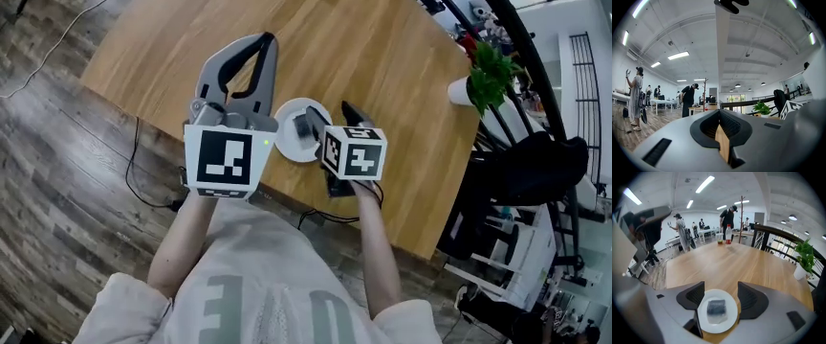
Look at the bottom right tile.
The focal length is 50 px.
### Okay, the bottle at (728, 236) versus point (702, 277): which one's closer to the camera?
Point (702, 277).

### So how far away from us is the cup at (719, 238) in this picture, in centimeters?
64.5 cm.

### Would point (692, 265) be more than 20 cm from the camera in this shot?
Yes.

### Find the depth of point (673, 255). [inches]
107.6 in.

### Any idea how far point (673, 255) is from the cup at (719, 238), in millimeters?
3810 mm.

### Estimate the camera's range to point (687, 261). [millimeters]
378 mm.

